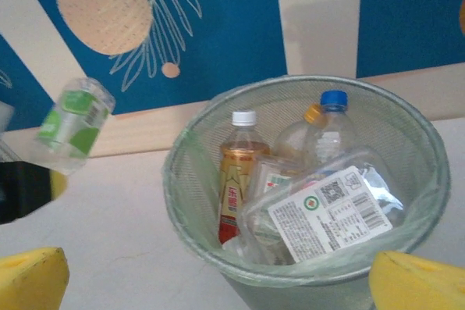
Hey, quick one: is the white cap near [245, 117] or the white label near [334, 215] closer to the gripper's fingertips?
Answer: the white label
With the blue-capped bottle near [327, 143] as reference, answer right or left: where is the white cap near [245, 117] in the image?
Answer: left
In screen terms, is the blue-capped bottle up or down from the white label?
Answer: up
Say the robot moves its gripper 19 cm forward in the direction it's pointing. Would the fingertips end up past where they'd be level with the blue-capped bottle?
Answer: no
